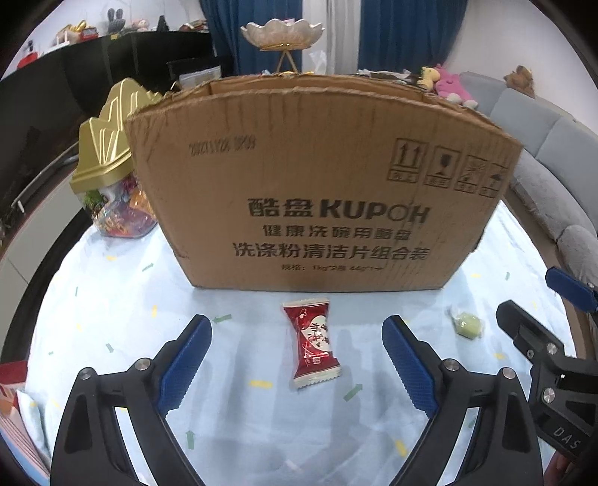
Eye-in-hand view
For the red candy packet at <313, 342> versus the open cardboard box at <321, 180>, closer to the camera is the open cardboard box.
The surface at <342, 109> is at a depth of 3.1 inches.
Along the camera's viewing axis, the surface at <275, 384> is 5.5 inches out.
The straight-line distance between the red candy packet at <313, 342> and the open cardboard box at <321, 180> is 4.0 inches.
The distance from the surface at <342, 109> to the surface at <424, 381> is 4.3 inches.
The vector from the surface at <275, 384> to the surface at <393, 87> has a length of 11.2 inches.
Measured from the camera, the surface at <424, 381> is 2.5 inches away.
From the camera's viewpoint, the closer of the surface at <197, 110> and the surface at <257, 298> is the surface at <197, 110>.
